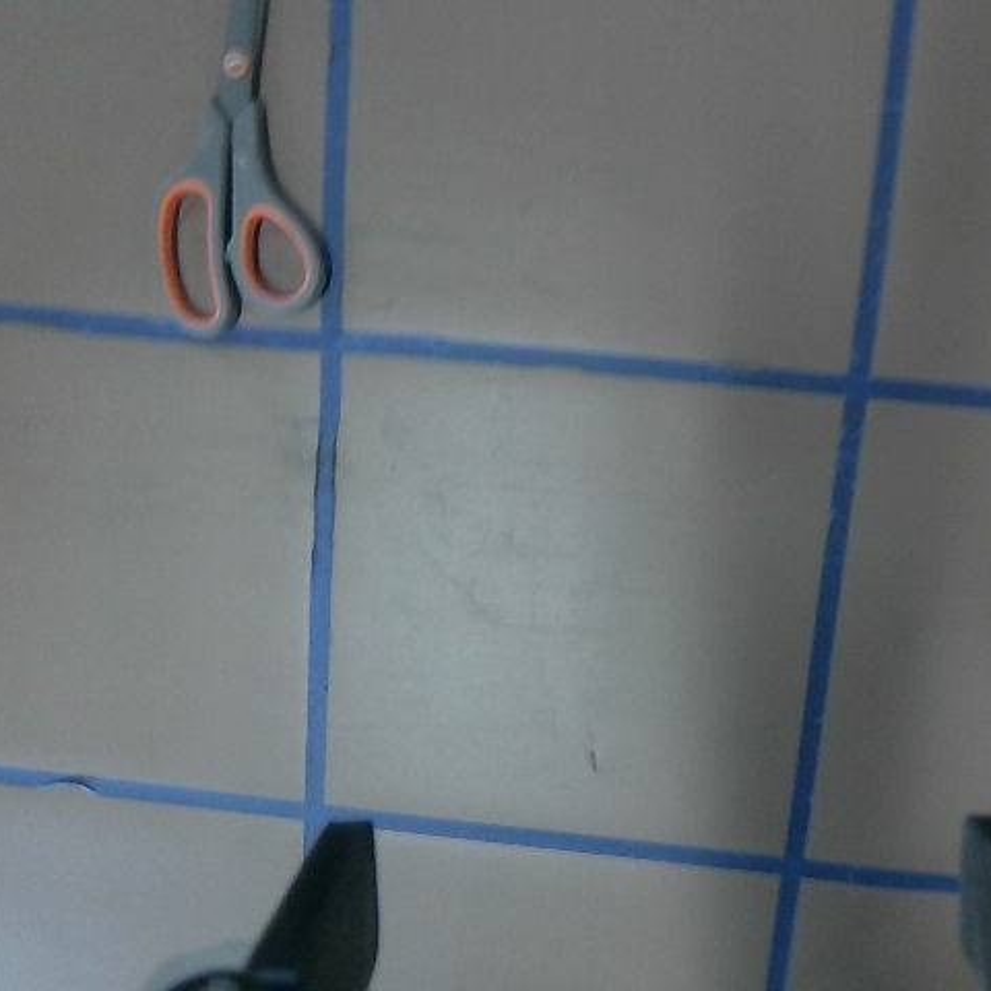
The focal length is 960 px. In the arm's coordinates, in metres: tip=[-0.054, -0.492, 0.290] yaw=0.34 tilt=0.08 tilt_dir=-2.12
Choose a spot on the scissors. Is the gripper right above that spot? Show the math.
Scissors: at (226, 180)
Going straight down, the gripper lands at: (655, 522)
Offset right in the picture ≈ -0.194 m
Offset up in the picture ≈ 0.158 m
Picture right, in the arm's axes = (cos(yaw), sin(yaw)) = (cos(0.34), sin(0.34)) = (0.943, 0.333)
Picture up, in the arm's axes = (-sin(yaw), cos(yaw)) = (-0.333, 0.943)
Move = offset right × picture right + offset up × picture up = -0.194 × (0.943, 0.333) + 0.158 × (-0.333, 0.943) = (-0.236, 0.084) m
New position = tip + move = (-0.054, -0.492) + (-0.236, 0.084) = (-0.290, -0.408) m
Distance to move = √((-0.236)² + 0.084²) = 0.251 m
Lined up (within 0.02 m)? 0.251 ≥ 0.02, so no
